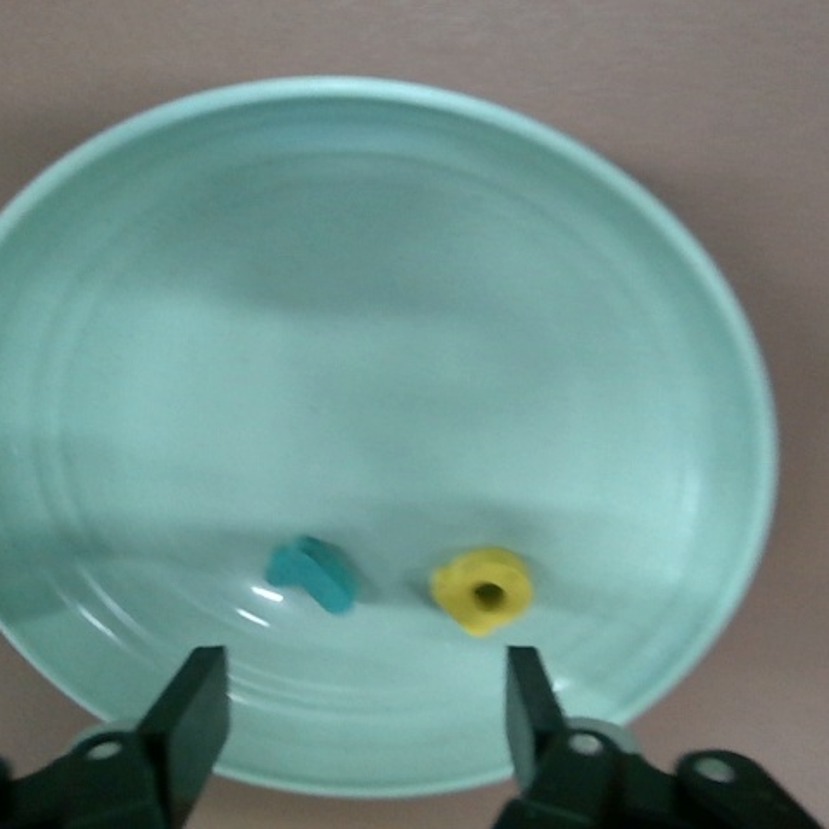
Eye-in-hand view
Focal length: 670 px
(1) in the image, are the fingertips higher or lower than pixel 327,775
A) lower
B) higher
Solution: B
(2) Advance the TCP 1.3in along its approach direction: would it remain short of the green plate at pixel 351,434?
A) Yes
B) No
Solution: B
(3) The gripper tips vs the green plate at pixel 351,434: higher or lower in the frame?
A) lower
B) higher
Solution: A
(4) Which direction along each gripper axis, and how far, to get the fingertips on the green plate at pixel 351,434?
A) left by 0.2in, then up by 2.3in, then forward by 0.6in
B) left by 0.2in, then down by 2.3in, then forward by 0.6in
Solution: A
